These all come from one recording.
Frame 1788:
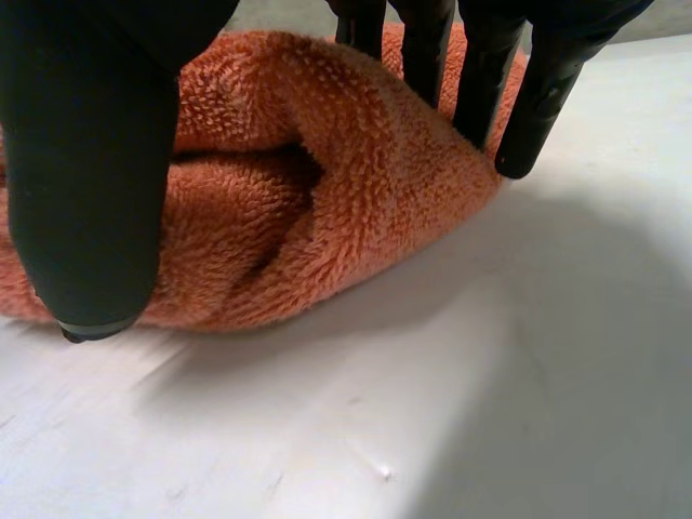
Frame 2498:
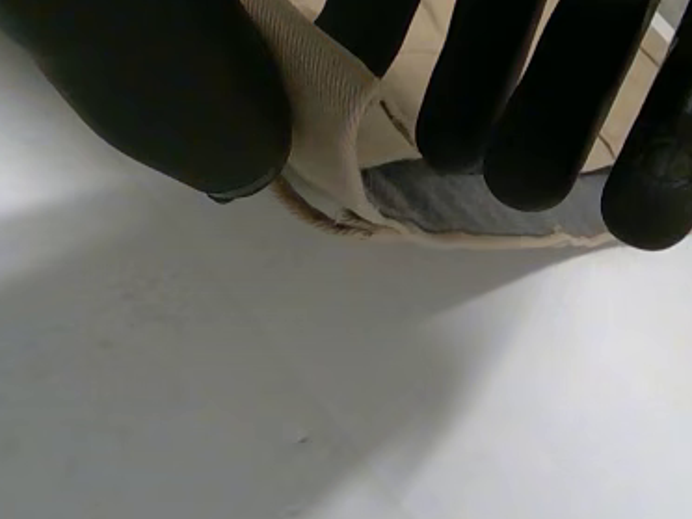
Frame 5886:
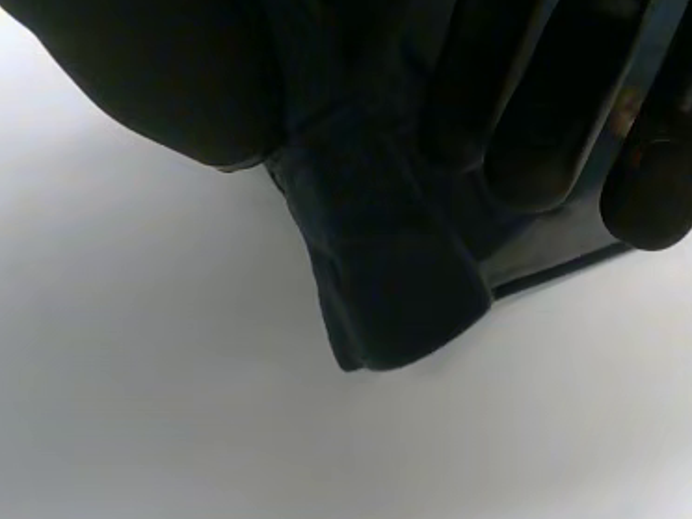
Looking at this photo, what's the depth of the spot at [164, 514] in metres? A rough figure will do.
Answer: 0.18 m.
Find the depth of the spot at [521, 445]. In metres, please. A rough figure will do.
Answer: 0.21 m.
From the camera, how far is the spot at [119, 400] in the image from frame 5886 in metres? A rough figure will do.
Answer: 0.19 m.
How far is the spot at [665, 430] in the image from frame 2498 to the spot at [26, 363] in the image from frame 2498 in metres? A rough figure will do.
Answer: 0.19 m.
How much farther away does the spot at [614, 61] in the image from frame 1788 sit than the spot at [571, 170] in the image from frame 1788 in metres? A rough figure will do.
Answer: 0.21 m.
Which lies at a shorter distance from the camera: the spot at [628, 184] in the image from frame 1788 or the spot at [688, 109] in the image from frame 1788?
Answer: The spot at [628, 184] in the image from frame 1788.
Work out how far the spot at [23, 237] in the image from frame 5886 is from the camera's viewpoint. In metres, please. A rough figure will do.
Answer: 0.19 m.
